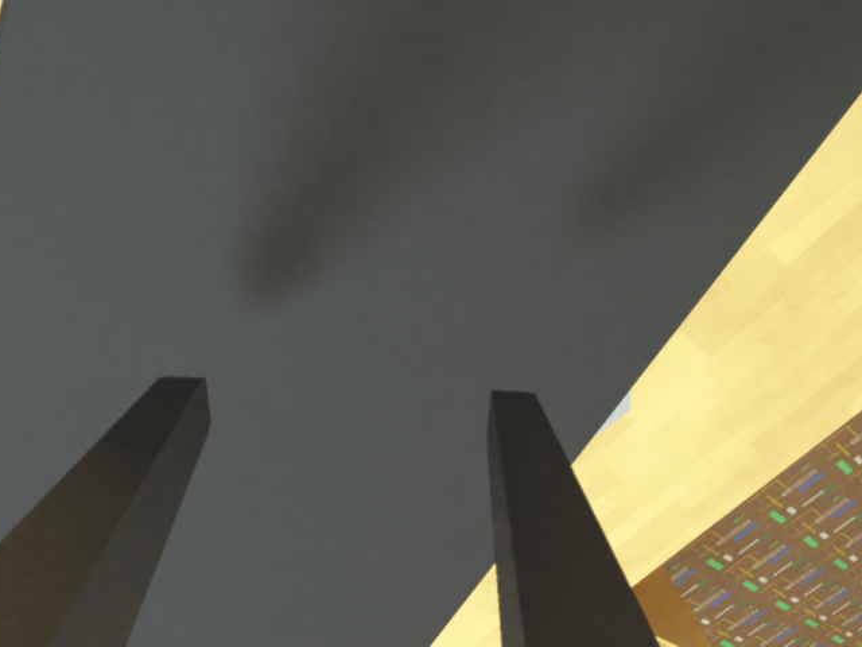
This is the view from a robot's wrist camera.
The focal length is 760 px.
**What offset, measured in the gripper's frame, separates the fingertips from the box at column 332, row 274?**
0.4 cm left, 1.1 cm up and 2.0 cm forward to reach the box.

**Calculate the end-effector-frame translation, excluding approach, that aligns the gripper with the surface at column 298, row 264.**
The move is 0.9 cm left and 1.3 cm up.

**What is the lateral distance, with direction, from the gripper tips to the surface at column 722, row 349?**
11.3 cm right or so.

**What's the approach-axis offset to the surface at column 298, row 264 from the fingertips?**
Estimated 1.9 cm.

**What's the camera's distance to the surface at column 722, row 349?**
The depth is 26.5 cm.

